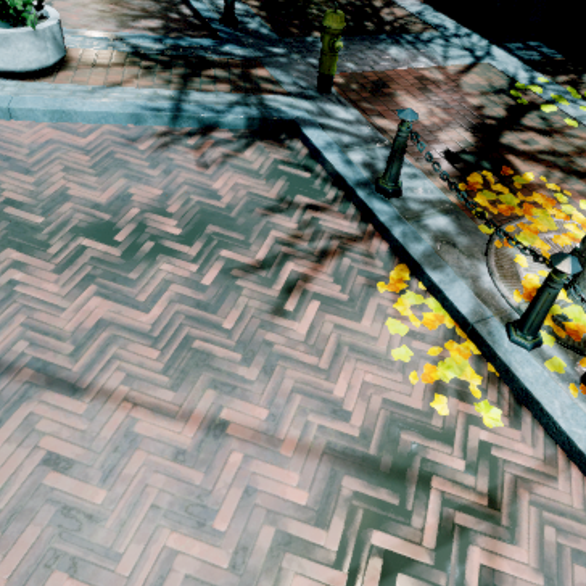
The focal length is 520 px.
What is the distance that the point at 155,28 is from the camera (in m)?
7.66

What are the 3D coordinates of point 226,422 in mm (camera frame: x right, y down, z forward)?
(-402, 803, 3345)

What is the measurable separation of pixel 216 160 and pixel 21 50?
237 centimetres

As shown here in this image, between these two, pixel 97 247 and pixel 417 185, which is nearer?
pixel 97 247

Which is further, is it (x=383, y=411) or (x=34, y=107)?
(x=34, y=107)

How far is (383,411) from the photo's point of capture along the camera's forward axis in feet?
11.4

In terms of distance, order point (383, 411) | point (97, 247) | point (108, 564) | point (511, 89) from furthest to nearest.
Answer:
point (511, 89), point (97, 247), point (383, 411), point (108, 564)

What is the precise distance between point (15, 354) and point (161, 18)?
639cm

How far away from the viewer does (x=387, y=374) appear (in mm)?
3692

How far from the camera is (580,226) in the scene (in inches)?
194

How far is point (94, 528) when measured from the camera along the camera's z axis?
9.44 feet

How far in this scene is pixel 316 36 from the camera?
7.88m

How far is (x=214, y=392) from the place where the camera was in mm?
3490

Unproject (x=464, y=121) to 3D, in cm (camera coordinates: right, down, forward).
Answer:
(223, -223, 637)

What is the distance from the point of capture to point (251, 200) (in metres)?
4.97

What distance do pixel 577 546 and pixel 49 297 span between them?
3.84 metres

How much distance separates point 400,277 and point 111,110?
11.7 ft

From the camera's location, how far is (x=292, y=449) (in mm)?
3246

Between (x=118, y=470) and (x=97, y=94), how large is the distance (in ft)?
14.3

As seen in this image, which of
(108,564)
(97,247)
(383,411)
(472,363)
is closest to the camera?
(108,564)

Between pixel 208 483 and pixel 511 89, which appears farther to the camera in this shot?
pixel 511 89

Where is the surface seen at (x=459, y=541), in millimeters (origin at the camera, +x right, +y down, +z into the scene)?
(961, 1407, 2937)

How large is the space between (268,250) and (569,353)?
2.56m
